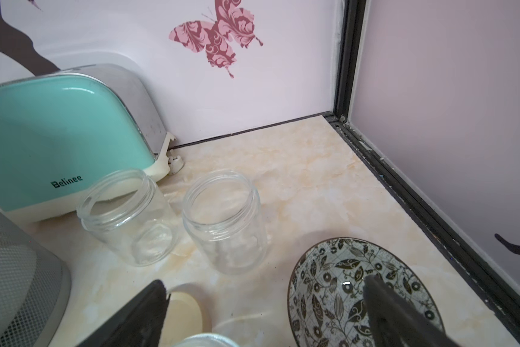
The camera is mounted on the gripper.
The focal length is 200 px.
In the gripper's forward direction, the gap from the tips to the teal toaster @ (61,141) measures 9 in.
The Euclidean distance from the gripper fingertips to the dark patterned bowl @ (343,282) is 7 in.
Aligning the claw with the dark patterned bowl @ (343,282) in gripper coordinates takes 3 in to the right and 4 in down.
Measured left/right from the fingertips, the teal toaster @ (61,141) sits 12 in to the left.
